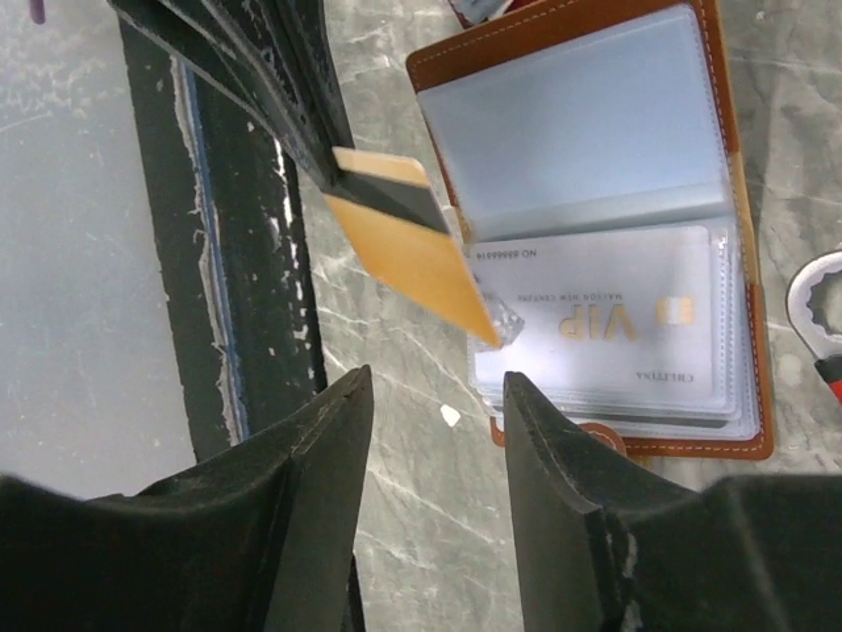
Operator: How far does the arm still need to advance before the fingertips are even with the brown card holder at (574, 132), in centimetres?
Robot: ~7.6 centimetres
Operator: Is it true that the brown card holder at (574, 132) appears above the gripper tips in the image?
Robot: Yes
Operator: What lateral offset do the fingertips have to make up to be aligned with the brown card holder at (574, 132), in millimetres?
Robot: Right 42 millimetres
